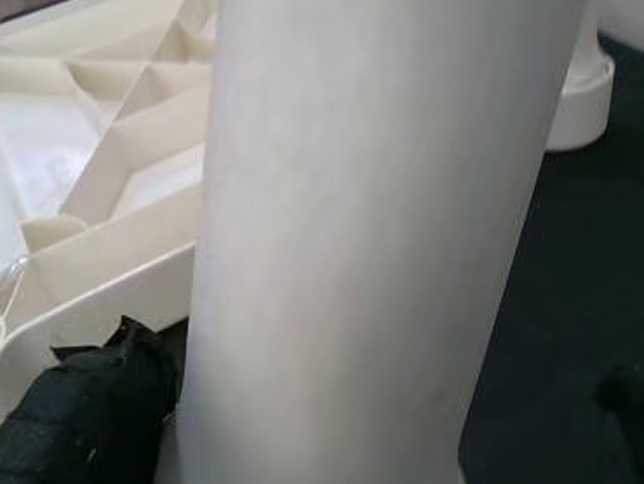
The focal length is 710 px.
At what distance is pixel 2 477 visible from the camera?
0.062 meters

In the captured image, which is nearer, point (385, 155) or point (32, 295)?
point (385, 155)

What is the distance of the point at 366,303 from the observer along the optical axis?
0.069m

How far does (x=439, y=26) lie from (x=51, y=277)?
0.271 meters

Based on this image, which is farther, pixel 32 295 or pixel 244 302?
pixel 32 295

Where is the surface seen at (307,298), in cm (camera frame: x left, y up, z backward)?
(0.1, -0.6, -6.9)

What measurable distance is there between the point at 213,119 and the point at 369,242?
23mm

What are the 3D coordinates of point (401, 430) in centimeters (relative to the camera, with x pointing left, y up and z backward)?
(-0.9, -2.1, -7.6)

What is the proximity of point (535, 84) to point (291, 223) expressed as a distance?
2.7 cm

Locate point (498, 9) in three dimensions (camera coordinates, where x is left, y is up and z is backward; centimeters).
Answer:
(-1.5, 2.0, -6.2)

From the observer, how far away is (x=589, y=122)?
38.9cm

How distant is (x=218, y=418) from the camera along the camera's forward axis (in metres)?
0.079

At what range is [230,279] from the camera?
74 millimetres

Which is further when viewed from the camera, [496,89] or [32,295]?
[32,295]

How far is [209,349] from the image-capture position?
0.260 feet

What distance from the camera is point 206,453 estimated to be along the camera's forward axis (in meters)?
0.081

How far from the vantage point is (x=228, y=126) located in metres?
0.072

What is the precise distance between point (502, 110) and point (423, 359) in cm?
2.6

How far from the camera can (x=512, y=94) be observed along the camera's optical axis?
66 mm

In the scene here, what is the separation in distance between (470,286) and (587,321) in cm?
25.7

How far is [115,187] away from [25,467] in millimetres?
331
